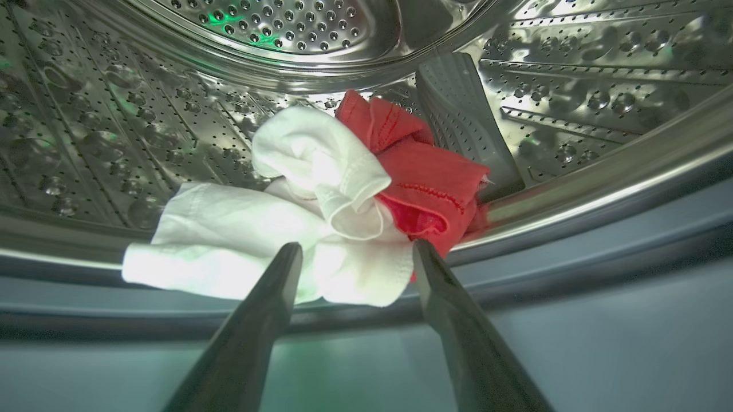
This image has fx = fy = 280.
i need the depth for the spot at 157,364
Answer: 11.8 cm
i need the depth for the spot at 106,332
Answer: 11.8 cm
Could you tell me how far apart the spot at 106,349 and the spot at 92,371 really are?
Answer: 0.9 cm
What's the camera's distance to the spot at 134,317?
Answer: 12.5 cm
